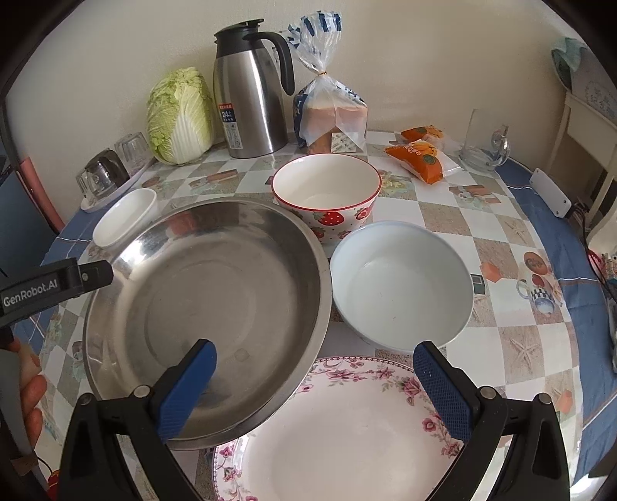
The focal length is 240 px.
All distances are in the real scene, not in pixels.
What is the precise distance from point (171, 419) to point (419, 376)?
104 millimetres

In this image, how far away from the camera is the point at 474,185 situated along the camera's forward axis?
0.317 meters

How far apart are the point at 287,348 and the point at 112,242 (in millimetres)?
241

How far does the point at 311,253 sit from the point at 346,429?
0.448ft

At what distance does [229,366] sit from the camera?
15.8 cm

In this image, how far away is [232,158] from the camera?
0.417 metres

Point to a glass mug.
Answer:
(481, 138)

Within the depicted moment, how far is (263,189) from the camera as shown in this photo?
325 mm

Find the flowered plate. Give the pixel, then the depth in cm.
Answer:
[346, 435], 14.2 cm

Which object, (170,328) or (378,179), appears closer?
(170,328)

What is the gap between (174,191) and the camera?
35.9 cm

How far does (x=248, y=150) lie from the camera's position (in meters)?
0.392

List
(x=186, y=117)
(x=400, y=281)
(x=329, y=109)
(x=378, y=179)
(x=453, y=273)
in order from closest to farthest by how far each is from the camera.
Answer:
(x=453, y=273) → (x=400, y=281) → (x=378, y=179) → (x=329, y=109) → (x=186, y=117)

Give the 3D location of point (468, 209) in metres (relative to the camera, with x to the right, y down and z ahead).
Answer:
(0.227, -0.092, 0.283)

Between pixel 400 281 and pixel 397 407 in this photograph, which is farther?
pixel 400 281

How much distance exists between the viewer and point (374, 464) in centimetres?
12.6

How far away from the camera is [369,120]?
1.438 ft

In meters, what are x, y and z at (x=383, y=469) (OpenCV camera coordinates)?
(0.052, 0.145, 0.123)

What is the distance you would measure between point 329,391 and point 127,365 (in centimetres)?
17.8
